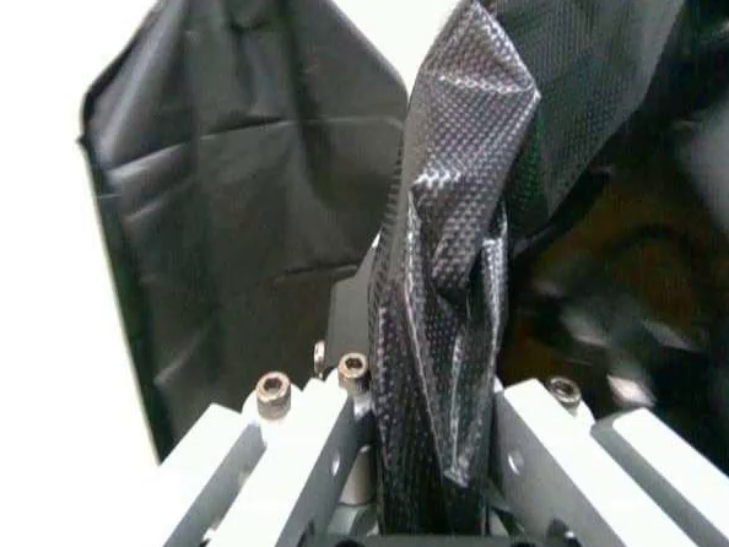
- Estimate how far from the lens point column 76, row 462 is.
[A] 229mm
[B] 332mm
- B
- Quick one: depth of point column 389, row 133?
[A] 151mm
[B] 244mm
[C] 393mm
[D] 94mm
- C
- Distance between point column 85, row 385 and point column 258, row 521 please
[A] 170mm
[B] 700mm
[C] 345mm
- C
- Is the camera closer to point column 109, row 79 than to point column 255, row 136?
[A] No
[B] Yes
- B
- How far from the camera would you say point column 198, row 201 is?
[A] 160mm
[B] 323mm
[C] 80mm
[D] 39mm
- B
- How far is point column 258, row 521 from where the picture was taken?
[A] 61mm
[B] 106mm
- A
